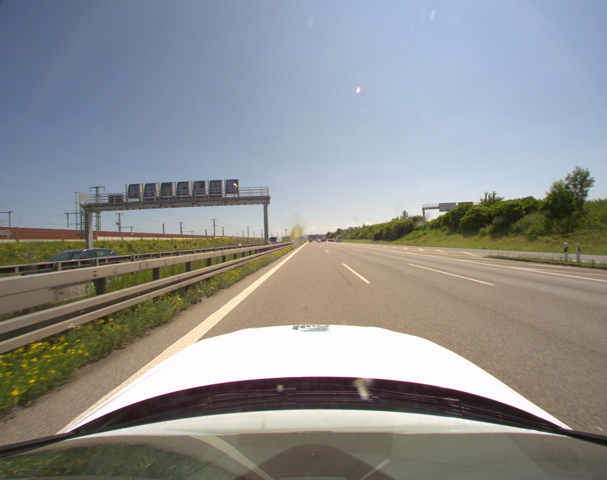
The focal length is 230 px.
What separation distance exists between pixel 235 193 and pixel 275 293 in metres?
20.6

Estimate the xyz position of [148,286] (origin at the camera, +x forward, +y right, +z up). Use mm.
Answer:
(4349, -3055, -909)

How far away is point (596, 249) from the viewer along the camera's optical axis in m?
18.5

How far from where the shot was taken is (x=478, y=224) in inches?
1433

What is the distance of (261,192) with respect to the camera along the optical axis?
24.7 m

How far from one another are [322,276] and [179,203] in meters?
22.3

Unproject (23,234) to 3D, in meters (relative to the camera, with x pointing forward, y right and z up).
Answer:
(28.98, -36.28, 0.53)

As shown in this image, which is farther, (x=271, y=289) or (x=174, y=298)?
(x=271, y=289)

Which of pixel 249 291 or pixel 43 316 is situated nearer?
pixel 43 316

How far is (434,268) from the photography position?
10.9 m

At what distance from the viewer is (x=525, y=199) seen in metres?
32.2

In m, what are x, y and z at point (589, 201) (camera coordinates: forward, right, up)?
(25.75, 31.96, 4.13)

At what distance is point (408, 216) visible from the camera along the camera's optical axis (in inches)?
2758

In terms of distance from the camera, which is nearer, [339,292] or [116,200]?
[339,292]

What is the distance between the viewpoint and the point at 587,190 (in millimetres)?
24610

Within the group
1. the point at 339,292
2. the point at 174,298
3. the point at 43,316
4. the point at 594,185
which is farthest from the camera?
the point at 594,185

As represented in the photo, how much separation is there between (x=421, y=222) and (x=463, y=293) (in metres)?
59.1

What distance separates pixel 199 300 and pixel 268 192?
20292 mm

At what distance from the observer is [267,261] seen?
1371 cm

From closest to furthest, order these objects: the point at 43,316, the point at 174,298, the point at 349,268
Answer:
the point at 43,316
the point at 174,298
the point at 349,268

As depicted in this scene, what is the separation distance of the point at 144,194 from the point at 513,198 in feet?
165

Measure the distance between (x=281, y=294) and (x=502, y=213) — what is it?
38.8 metres

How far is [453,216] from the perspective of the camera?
43645 millimetres
